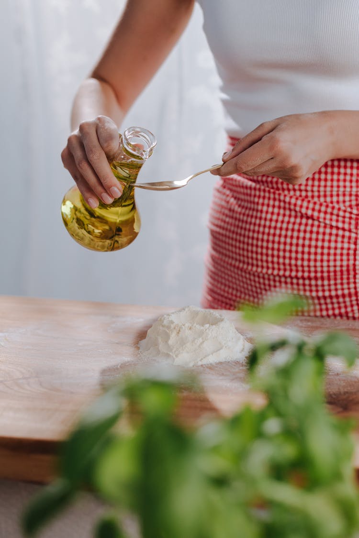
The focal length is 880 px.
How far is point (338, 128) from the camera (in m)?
1.180
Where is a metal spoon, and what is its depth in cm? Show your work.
Position in the image: (172, 183)
Opposite edges: (131, 186), (221, 166)
Apparent size = sqrt((221 - 131)^2 + (186 - 166)^2) = 92 px
Actual size ≈ 11.9 cm
Distance = focal length * actual size / apparent size = 880 * 11.9 / 92 = 113.8 cm
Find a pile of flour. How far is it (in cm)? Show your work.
Position in the image: (194, 338)
Opposite edges: (141, 340), (249, 344)
Apparent size = sqrt((249 - 141)^2 + (344 - 340)^2) = 108 px
Actual size ≈ 13.2 cm
Distance = focal length * actual size / apparent size = 880 * 13.2 / 108 = 107.6 cm
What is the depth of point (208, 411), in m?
0.950
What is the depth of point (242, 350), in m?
1.082
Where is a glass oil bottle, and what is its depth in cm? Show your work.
Position in the image: (121, 209)
Opposite edges: (86, 247), (146, 129)
Apparent size = sqrt((146 - 86)^2 + (247 - 129)^2) = 132 px
Actual size ≈ 16.5 cm
Distance = focal length * actual size / apparent size = 880 * 16.5 / 132 = 110.0 cm
